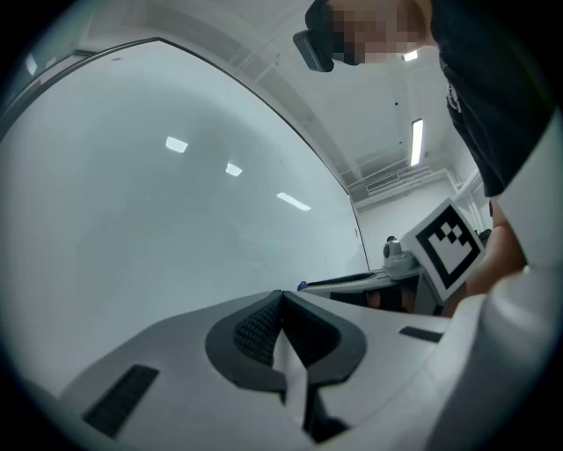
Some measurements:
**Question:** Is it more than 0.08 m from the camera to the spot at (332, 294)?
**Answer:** yes

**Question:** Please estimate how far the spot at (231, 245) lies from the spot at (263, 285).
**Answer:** 0.064 m

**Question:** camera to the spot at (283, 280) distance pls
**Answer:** 0.184 m

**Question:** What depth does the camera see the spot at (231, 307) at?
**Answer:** 0.072 m

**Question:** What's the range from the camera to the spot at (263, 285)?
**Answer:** 0.155 m

